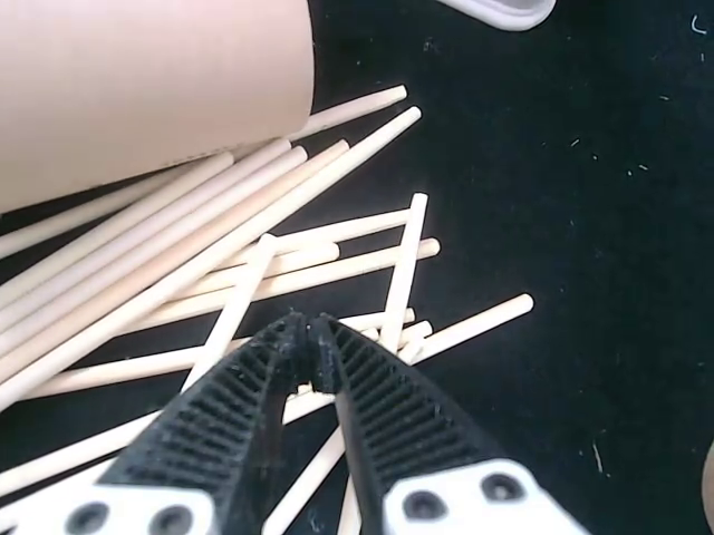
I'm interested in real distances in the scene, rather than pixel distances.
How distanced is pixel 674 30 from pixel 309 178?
0.510ft

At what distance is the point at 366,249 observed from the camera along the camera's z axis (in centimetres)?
15.8

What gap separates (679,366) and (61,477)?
0.191 metres

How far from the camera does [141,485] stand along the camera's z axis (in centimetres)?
7.9

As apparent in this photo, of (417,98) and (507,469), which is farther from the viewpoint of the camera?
(417,98)

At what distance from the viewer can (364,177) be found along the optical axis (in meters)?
0.162

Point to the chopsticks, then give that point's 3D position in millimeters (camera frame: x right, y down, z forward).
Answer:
[223,245], at (-43, -7, 150)

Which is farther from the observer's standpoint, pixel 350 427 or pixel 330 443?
pixel 330 443

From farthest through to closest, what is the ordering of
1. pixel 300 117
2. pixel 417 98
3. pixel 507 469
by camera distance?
pixel 417 98, pixel 300 117, pixel 507 469

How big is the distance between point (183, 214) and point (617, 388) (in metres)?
0.147

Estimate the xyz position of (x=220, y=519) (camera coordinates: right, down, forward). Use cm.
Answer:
(-2.2, 3.7, 7.4)

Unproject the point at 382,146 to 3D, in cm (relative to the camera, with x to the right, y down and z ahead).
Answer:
(0.4, -4.0, 16.4)

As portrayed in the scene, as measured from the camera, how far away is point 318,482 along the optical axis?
0.471 ft

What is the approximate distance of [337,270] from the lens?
155 millimetres

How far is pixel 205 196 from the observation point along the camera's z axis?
151 millimetres

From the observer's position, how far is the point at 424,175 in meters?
0.166

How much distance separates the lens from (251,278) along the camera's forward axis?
0.147m

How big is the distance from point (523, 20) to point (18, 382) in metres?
0.195
